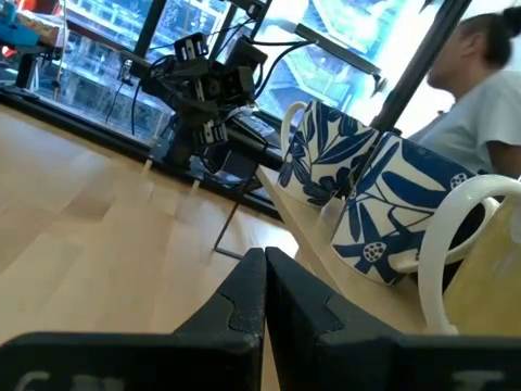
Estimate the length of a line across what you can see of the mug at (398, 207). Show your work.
True size: about 11.1 cm
Edges: (362, 274), (430, 151)
Size in the image = sqrt((430 - 362)^2 + (274 - 151)^2) = 141 px
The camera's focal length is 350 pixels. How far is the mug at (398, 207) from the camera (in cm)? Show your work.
Depth = focal length * true size / size in the image = 350 * 11.1 / 141 = 27.6 cm
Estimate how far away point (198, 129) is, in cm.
60.9
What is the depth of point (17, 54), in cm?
192.0
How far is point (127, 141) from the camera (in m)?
0.780
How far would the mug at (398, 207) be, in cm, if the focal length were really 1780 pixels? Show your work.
Depth = focal length * true size / size in the image = 1780 * 11.1 / 141 = 140.1 cm
